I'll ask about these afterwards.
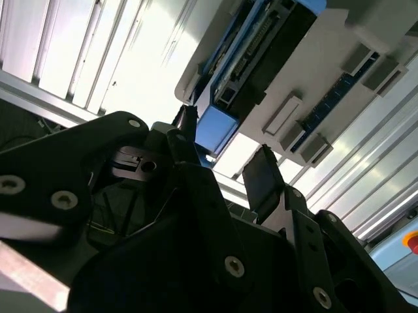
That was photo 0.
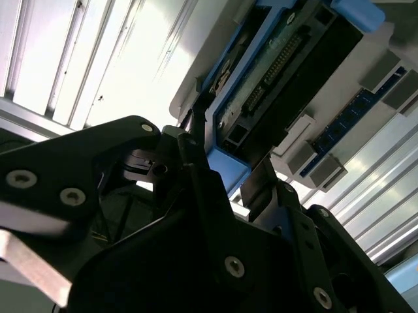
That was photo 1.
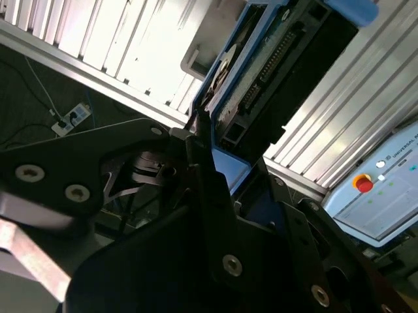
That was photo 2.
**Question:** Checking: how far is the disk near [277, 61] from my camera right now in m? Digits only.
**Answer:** 0.101

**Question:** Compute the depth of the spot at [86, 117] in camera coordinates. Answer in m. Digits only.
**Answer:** 1.333

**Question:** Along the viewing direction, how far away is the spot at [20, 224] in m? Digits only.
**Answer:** 0.061

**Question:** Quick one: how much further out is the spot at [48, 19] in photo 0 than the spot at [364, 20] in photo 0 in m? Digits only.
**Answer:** 0.125

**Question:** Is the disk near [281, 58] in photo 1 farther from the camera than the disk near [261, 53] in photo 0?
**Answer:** no

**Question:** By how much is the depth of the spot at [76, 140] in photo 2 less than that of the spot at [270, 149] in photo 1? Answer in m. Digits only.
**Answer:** 0.034

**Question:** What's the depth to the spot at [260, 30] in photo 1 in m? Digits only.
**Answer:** 0.125

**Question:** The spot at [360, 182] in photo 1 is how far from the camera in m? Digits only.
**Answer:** 0.329

